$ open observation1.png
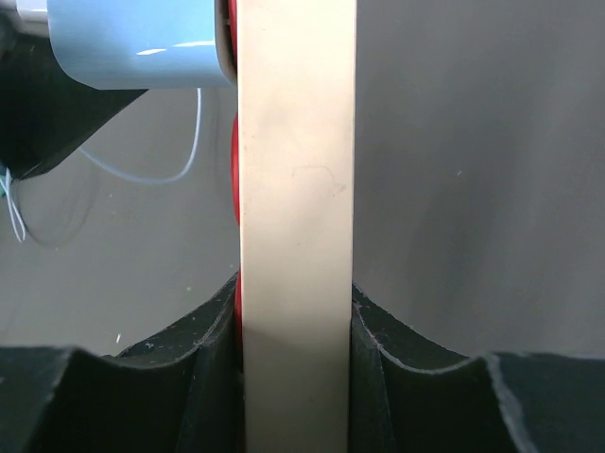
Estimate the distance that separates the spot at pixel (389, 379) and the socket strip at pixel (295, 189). The distance is about 1.9 in.
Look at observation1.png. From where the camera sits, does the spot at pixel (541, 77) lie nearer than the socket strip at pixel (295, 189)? No
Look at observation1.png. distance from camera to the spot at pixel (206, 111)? Looks like 13.4 in.
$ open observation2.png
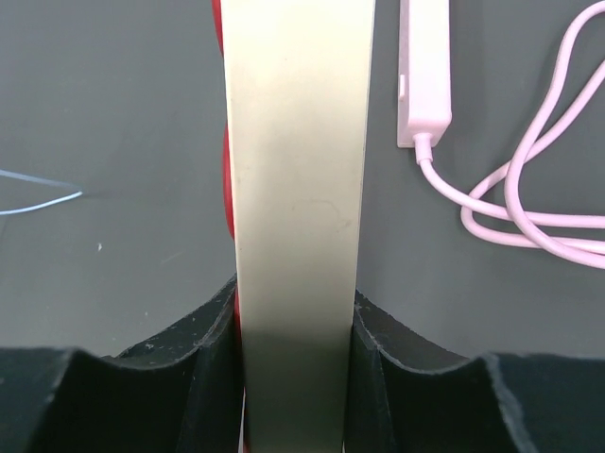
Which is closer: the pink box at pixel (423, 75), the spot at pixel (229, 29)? Should be the spot at pixel (229, 29).
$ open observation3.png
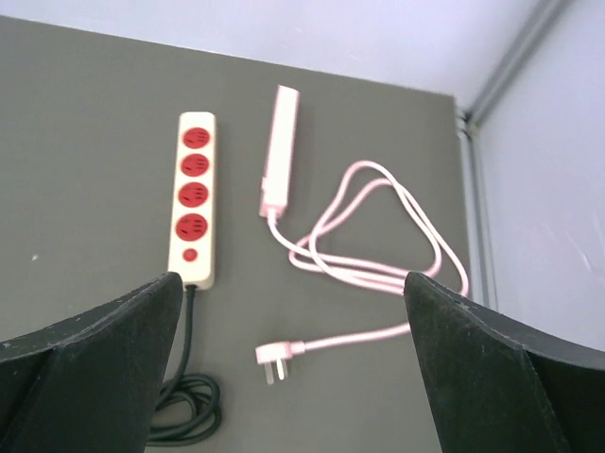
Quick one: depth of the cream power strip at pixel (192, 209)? 17.3 in from the camera.
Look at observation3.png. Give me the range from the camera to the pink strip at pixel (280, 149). Around 18.7 in.
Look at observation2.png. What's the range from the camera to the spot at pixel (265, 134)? Roughly 3.0 in.
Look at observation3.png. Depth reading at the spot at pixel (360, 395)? 15.1 in, roughly.
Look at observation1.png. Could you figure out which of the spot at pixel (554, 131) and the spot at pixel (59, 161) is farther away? My answer is the spot at pixel (554, 131).
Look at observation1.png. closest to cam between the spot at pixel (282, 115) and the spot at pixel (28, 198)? The spot at pixel (282, 115), it seems.
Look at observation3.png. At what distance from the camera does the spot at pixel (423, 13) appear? I'd estimate 20.3 in.
